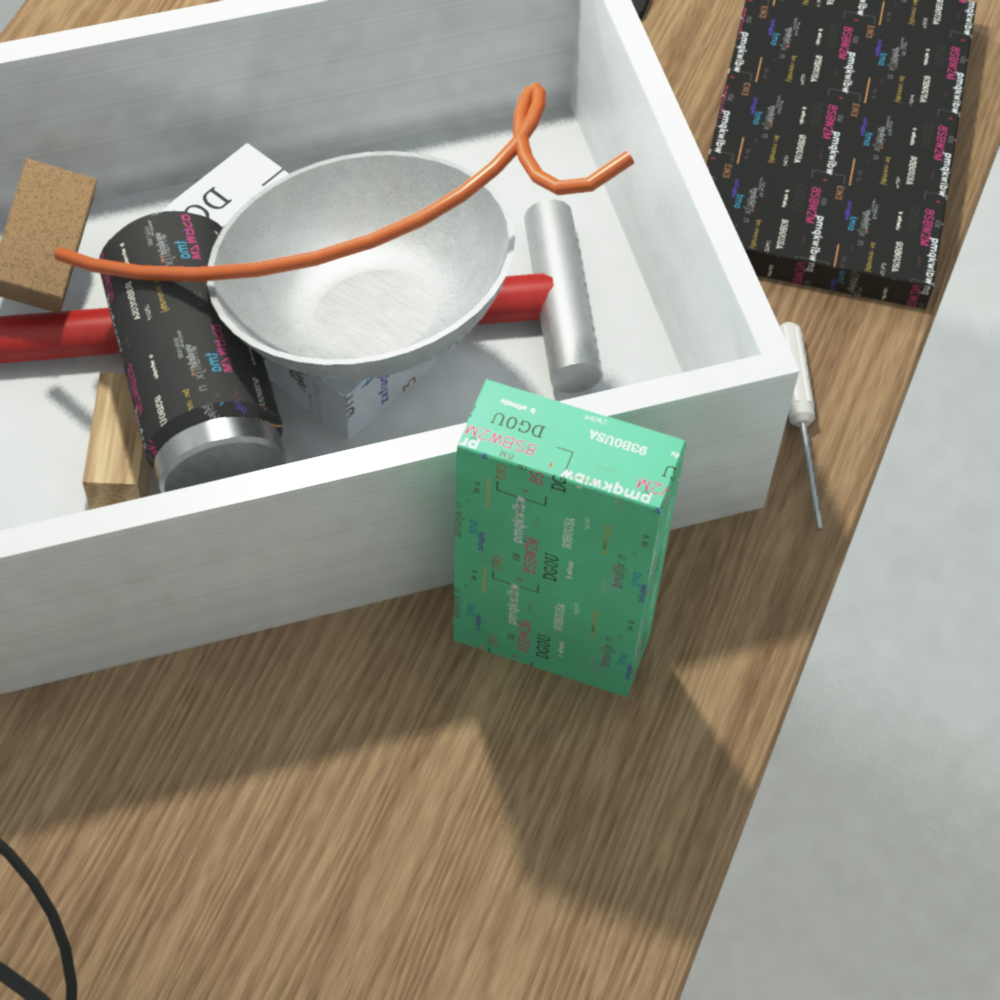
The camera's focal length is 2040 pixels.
From the camera, how far is the block near (114, 448)? About 101.3 centimeters.
How far off is the block near (114, 448) from the box near (560, 535)? About 25.7 centimeters.
does the camera sit more than 80 centimeters from the point at (424, 379) Yes.
Q: distance between the point at (76, 645) and the point at (647, 378)? About 33.1 centimeters.
For the point at (845, 196) and the box near (560, 535), whose distance to the camera is larger? The point at (845, 196).
The point at (551, 393) — depth? About 107.6 centimeters.
What's the camera depth reading for the point at (76, 645)? About 96.1 centimeters.
What's the z-distance of the point at (437, 440) from the camera? About 91.8 centimeters.
